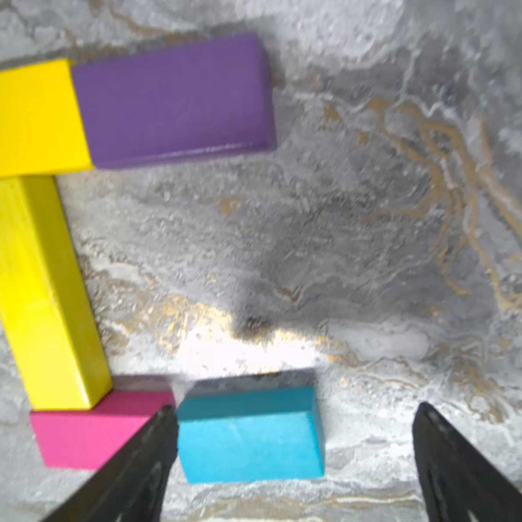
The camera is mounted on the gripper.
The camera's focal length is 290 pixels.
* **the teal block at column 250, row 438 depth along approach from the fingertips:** 0.9 centimetres
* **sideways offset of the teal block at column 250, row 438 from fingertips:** left 1.9 centimetres
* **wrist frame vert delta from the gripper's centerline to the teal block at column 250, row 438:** down 2.2 centimetres
